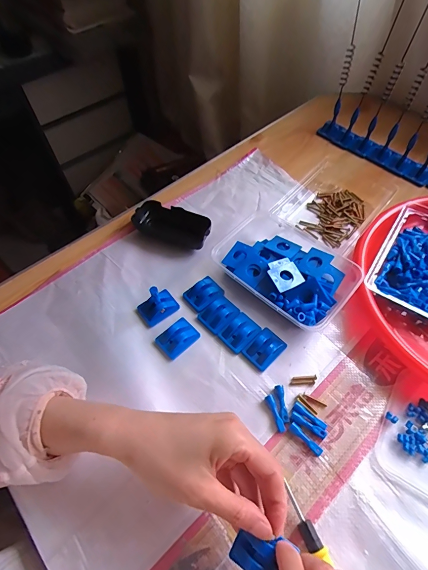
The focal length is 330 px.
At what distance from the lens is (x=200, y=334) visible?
40.1 centimetres

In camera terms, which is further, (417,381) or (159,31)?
(159,31)

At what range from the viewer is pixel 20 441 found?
0.263 metres

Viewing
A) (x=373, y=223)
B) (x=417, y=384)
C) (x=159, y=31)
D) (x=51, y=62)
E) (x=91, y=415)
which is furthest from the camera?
(x=159, y=31)

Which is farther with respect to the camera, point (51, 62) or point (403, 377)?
point (51, 62)

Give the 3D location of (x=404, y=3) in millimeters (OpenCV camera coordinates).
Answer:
(262, -387, 458)

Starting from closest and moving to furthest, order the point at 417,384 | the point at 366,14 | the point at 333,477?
the point at 333,477 < the point at 417,384 < the point at 366,14

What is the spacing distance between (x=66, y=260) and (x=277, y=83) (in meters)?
0.708

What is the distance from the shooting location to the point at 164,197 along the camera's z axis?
528 millimetres

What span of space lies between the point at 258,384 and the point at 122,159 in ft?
3.623

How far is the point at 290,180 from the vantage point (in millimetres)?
557

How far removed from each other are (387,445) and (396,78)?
0.501 m

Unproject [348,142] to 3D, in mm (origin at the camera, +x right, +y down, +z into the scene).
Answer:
(241, -255, 597)

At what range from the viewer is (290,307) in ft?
1.284

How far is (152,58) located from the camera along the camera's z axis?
1132mm

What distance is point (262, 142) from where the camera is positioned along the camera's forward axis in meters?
0.607

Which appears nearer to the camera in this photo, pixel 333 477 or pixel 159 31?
pixel 333 477

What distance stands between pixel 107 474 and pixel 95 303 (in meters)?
0.194

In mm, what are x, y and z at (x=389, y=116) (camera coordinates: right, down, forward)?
(282, -271, 536)

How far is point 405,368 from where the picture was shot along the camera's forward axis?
372mm

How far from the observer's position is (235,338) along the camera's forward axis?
391mm

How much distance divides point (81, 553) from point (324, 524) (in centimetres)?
21.4

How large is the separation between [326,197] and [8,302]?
480 millimetres
